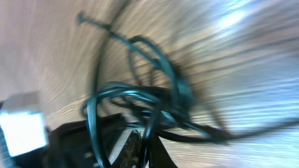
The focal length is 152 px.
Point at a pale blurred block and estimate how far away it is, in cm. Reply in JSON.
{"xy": [21, 126], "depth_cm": 12.2}
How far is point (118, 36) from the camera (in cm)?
20.9
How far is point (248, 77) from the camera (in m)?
0.134
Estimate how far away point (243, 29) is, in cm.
12.3
